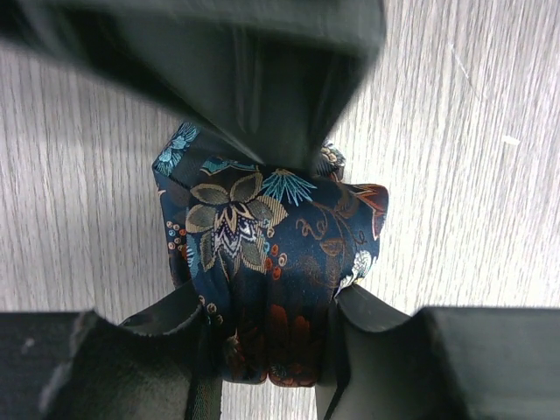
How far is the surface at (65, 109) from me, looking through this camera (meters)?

0.135 m.

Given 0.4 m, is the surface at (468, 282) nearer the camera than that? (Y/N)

Y

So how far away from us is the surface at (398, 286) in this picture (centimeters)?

About 16.7 cm from the camera.

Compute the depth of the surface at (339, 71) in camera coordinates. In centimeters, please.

That's 7.0 cm.

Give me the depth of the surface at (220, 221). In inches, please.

Approximately 3.4 in.

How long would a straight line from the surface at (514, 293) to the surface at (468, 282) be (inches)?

1.1 in or so.

